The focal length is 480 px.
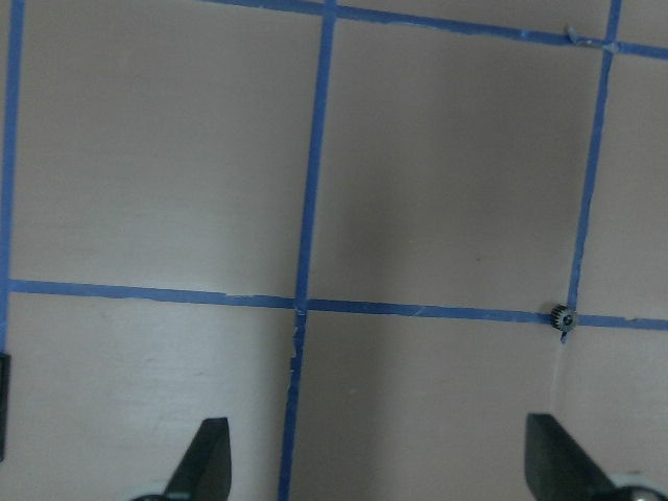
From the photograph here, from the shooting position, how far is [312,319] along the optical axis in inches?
16.38

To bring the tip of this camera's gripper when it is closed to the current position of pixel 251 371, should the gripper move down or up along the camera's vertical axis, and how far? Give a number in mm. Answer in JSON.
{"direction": "down", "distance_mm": 44}

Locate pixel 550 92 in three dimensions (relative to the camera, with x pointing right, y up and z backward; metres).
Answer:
(0.185, 0.139, -0.419)

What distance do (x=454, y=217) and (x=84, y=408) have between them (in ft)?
1.16

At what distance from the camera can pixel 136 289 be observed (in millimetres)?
399

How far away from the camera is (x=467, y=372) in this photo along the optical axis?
0.43 metres

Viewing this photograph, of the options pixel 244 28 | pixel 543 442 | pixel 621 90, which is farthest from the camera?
pixel 621 90

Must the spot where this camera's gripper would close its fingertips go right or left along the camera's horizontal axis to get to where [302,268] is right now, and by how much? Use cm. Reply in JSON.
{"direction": "left", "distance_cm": 4.2}

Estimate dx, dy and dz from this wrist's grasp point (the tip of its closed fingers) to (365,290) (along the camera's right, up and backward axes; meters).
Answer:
(0.013, 0.024, -0.258)

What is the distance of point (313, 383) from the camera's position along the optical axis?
16.56 inches

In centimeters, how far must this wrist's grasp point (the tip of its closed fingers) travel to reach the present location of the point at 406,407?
28.7

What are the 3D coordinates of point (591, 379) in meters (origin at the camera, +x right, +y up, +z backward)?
(0.235, -0.117, -0.447)

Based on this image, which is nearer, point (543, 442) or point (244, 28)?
point (543, 442)

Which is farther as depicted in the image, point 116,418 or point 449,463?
point 449,463

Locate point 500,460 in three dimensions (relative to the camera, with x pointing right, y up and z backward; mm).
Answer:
(150, -192, -445)

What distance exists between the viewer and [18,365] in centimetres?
39.4

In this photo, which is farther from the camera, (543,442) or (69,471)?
(69,471)

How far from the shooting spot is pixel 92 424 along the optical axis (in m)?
0.40

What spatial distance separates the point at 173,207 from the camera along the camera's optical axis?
39.6cm

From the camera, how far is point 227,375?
0.41m

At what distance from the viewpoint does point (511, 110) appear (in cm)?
41.7

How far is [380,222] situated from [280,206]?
8.6cm

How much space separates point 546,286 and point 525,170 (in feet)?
0.35

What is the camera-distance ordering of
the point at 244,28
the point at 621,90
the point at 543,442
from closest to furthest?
the point at 543,442 < the point at 244,28 < the point at 621,90

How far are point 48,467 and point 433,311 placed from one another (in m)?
0.35

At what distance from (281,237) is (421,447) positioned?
226 mm

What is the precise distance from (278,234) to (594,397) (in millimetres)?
328
